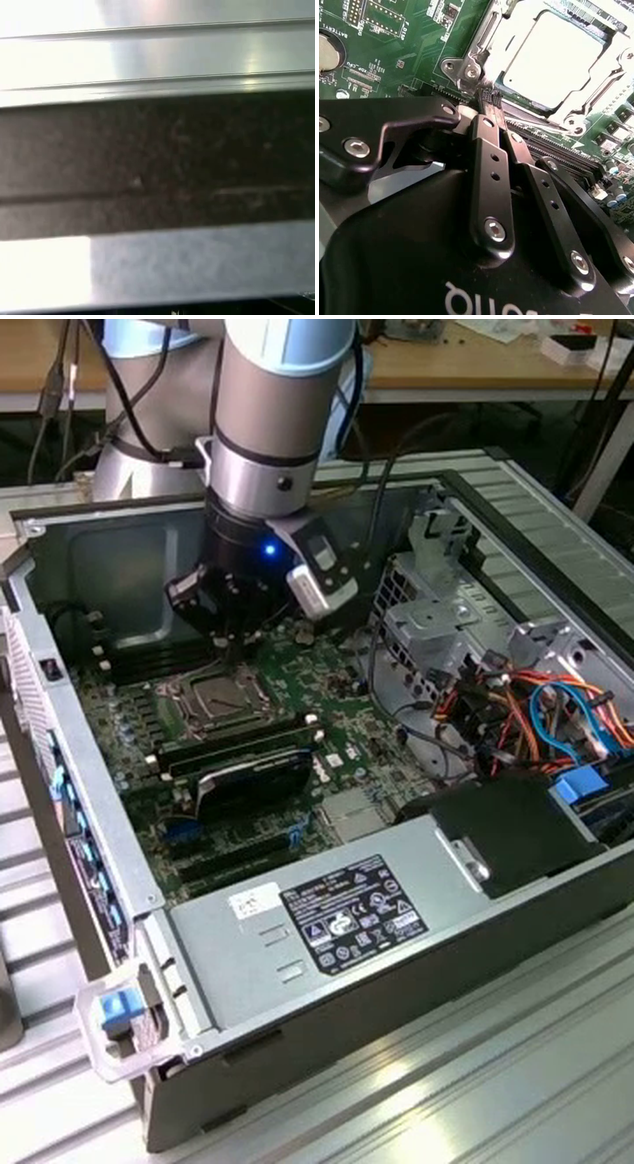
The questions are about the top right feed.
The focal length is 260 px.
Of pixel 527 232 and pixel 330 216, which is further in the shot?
pixel 527 232

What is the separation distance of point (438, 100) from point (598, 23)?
0.295ft

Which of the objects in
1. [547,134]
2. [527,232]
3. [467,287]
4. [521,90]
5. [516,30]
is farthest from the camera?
[547,134]

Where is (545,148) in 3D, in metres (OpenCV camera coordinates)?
(0.048, -0.006, 0.184)

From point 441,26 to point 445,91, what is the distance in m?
0.036

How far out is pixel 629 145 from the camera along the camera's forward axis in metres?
0.184

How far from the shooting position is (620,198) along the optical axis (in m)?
0.207

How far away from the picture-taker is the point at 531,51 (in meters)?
0.135

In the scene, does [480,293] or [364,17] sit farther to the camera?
[364,17]

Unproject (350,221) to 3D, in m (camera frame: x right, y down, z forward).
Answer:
(-0.031, 0.016, 0.062)

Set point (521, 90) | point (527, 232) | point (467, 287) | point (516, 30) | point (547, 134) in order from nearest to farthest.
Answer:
point (467, 287), point (527, 232), point (516, 30), point (521, 90), point (547, 134)

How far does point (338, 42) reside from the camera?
13.7cm

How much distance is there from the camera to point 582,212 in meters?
0.110

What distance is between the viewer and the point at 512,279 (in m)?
0.070

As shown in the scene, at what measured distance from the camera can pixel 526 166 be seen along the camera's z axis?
0.111 meters

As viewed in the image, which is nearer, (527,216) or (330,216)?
(330,216)

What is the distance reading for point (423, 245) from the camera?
6.5 cm

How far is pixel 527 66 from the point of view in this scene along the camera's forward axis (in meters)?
0.140

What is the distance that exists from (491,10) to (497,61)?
24 mm

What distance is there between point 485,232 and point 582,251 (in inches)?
1.34

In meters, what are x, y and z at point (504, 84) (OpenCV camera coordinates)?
(0.015, -0.041, 0.146)

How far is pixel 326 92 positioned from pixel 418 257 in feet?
0.460
